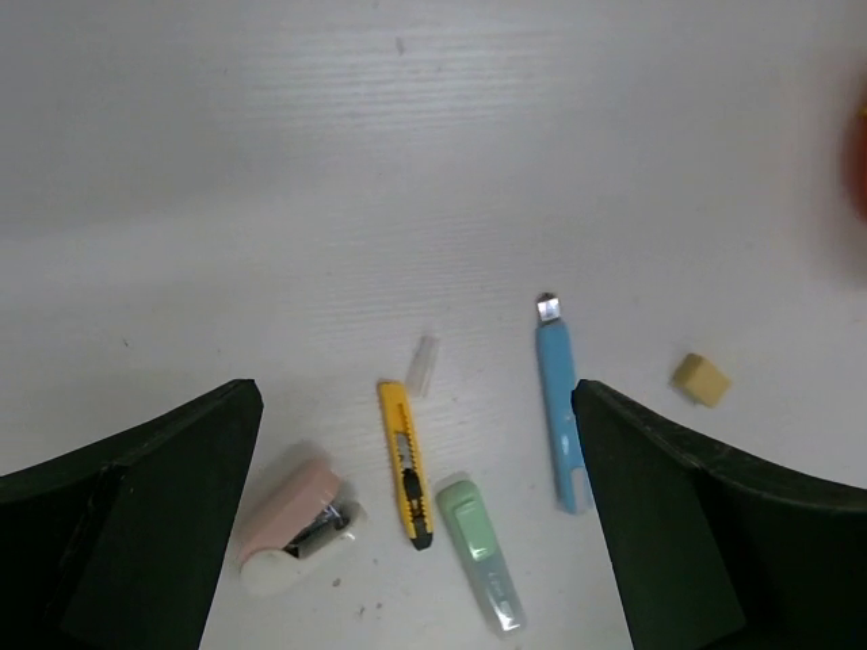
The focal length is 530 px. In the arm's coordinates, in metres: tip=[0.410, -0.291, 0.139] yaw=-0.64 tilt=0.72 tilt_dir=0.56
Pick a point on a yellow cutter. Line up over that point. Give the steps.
Yellow cutter: pixel (403, 461)
Spot straight below the gripper: (351, 312)
Offset right in the image ≈ 0.024 m
Offset up in the image ≈ -0.083 m
Image right, in the arm's axes = (cos(yaw), sin(yaw)) = (cos(-0.64), sin(-0.64)) = (0.802, -0.597)
Image up, in the arm's axes = (-sin(yaw), cos(yaw)) = (0.597, 0.802)
Move = offset right × image right + offset up × image up = 0.024 × (0.802, -0.597) + (-0.083) × (0.597, 0.802) = (-0.030, -0.081) m
New position = tip + move = (0.410, -0.291) + (-0.030, -0.081) = (0.380, -0.372) m
Distance to move = √((-0.030)² + (-0.081)²) = 0.086 m
Already lined up (within 0.02 m)? 0.086 ≥ 0.02, so no
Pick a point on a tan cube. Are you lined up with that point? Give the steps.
Tan cube: pixel (705, 378)
Spot straight below the gripper: (351, 312)
Offset right in the image ≈ 0.218 m
Offset up in the image ≈ -0.055 m
Image right, in the arm's axes = (cos(yaw), sin(yaw)) = (cos(-0.64), sin(-0.64)) = (0.802, -0.597)
Image up, in the arm's axes = (-sin(yaw), cos(yaw)) = (0.597, 0.802)
Move = offset right × image right + offset up × image up = 0.218 × (0.802, -0.597) + (-0.055) × (0.597, 0.802) = (0.142, -0.174) m
New position = tip + move = (0.410, -0.291) + (0.142, -0.174) = (0.552, -0.465) m
Distance to move = √(0.142² + (-0.174)²) = 0.225 m
Lined up (within 0.02 m)? 0.225 ≥ 0.02, so no
